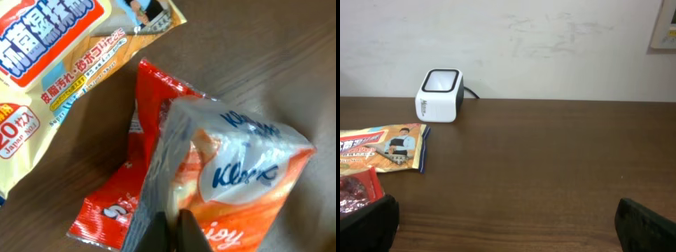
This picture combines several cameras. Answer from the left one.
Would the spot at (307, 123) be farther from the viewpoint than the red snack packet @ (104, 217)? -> yes
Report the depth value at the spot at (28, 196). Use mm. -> 244 mm
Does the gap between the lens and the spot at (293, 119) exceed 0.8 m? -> no
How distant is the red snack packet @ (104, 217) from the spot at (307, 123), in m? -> 0.27 m
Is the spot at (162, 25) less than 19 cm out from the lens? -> no
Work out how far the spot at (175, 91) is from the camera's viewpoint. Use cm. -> 25 cm
